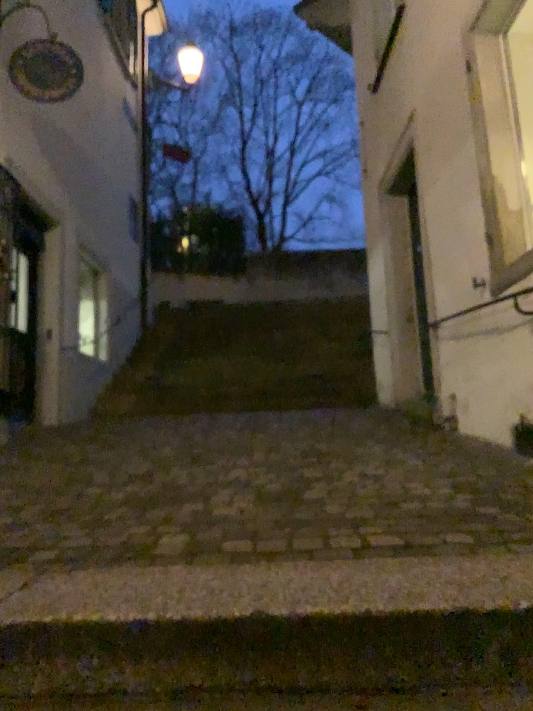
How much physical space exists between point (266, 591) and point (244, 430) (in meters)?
2.97

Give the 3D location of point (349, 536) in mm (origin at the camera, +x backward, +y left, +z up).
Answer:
(-1759, -248, -552)

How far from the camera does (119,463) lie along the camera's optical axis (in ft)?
10.5

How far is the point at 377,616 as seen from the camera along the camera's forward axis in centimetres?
122

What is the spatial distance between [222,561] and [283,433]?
99.6 inches

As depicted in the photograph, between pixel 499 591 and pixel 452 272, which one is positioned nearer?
pixel 499 591

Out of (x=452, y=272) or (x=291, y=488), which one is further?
(x=452, y=272)

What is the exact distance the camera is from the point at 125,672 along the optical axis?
1237mm

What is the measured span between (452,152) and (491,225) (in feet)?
2.64

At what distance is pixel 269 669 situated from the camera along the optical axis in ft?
4.02

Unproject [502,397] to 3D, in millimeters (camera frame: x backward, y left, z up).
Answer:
(-3400, -1346, -280)

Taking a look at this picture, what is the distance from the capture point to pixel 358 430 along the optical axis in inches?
162

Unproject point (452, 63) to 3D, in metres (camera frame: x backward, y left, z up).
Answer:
(-3.84, -1.20, 1.82)

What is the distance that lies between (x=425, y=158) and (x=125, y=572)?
387 centimetres

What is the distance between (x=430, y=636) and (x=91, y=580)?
31.5 inches

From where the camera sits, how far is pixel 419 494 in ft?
7.40

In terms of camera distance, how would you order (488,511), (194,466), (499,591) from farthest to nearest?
(194,466), (488,511), (499,591)

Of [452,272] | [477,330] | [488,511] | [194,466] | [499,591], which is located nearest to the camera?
[499,591]

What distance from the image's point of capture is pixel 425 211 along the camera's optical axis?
15.0 feet

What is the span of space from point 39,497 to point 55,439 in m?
1.89

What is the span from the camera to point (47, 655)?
49.0 inches

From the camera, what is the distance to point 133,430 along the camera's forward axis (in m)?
4.52

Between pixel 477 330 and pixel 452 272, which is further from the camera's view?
pixel 452 272
